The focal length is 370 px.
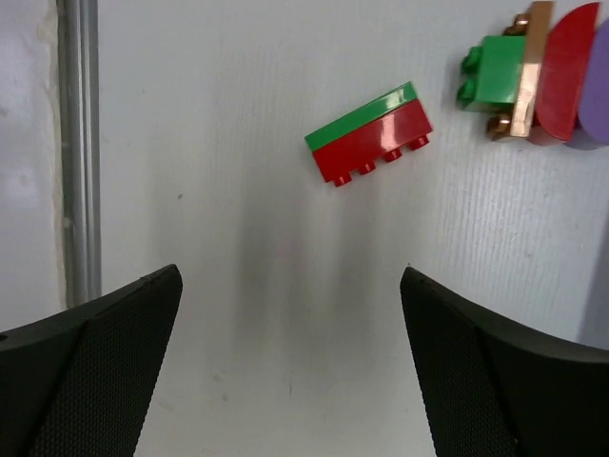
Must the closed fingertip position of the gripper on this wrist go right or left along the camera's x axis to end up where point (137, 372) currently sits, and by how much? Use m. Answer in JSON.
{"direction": "left", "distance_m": 0.045}

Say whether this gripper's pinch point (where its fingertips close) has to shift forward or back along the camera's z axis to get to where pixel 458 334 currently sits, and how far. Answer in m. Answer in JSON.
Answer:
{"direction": "back", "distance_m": 0.054}

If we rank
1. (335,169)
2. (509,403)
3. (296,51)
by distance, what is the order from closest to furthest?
1. (509,403)
2. (335,169)
3. (296,51)

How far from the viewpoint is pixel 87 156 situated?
0.276 metres

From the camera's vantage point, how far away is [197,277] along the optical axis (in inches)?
10.66

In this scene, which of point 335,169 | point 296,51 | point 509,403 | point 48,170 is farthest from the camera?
point 48,170

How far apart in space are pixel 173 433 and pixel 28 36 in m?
0.318

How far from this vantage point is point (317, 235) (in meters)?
0.247

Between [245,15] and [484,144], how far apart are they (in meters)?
0.168

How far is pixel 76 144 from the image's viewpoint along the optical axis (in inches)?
10.87

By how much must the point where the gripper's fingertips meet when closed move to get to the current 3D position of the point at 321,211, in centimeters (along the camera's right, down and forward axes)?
(1.7, -3.1, 9.5)

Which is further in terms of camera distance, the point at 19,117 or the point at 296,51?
the point at 19,117

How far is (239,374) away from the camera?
27.5 centimetres

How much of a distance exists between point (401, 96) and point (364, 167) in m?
0.041

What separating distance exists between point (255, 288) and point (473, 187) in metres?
0.156

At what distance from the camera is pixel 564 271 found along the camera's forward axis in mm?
219

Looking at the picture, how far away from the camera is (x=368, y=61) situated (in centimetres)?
22.4

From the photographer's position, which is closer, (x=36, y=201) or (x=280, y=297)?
(x=280, y=297)

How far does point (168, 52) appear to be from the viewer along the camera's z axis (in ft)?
0.822

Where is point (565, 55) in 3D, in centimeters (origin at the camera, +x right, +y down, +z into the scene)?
(12.5, -8.5, 17.6)

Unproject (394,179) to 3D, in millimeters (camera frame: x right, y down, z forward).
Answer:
(56, -34, 232)

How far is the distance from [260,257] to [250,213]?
31 millimetres

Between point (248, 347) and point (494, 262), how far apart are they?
0.573 ft

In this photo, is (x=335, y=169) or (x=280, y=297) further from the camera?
(x=280, y=297)

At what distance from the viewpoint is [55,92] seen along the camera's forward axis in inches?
10.65

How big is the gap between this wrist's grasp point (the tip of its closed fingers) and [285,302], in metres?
0.114

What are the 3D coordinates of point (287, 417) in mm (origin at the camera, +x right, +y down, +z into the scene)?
(-12, 134, 272)
